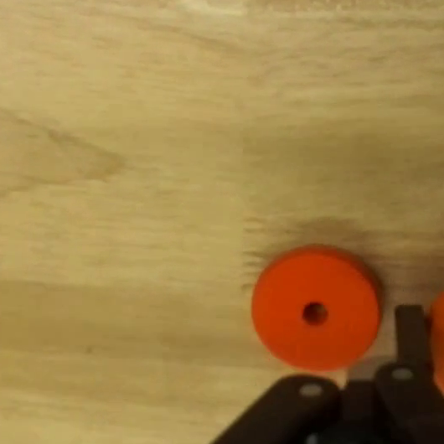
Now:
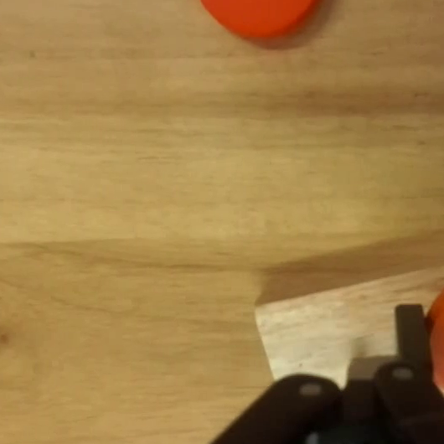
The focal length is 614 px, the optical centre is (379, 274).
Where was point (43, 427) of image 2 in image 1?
out of view
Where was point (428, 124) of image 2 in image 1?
out of view
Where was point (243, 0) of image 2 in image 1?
[299, 345]
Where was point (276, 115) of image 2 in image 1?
hidden
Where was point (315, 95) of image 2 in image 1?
hidden
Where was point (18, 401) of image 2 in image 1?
out of view
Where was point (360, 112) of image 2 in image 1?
hidden
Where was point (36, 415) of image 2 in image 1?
out of view
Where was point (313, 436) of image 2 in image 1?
on the gripper
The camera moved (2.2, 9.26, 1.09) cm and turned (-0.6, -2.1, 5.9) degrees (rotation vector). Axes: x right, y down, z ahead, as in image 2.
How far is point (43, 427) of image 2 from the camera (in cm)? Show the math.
Same point in image 1: out of view, so can't triangulate
Depth by eye ≈ 21.3 cm
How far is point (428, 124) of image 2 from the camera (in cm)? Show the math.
Same point in image 1: out of view, so can't triangulate
Depth by eye ≈ 18.1 cm
